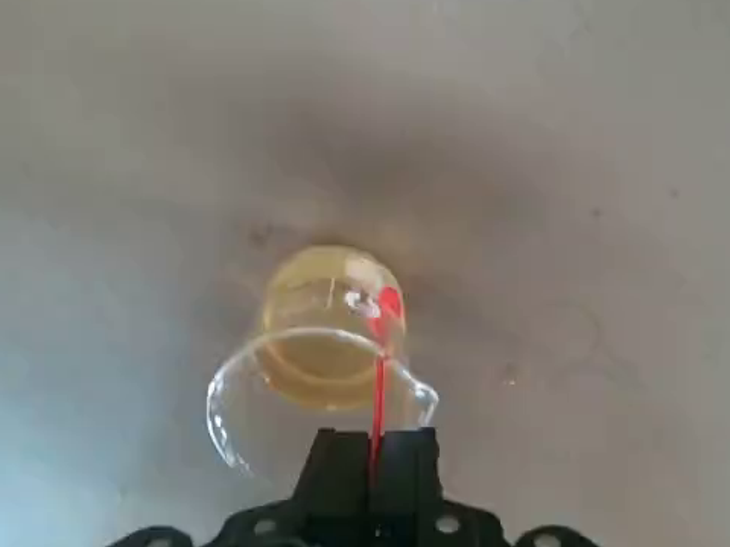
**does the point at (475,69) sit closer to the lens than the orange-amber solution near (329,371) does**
yes

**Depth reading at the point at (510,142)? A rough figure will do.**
It's about 26 cm away.

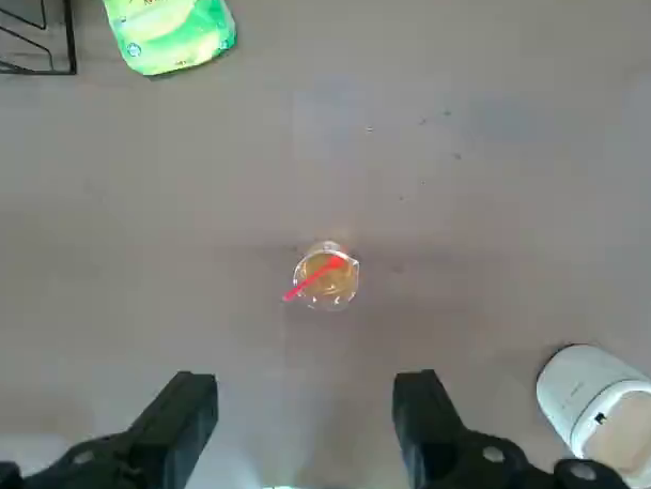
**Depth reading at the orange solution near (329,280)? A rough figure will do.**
It's about 57 cm away.

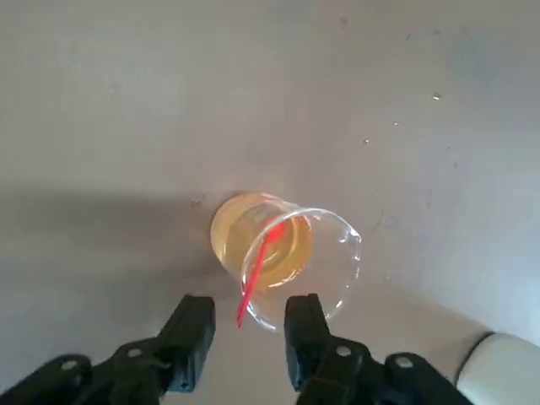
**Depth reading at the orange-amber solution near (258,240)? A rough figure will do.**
It's about 18 cm away.

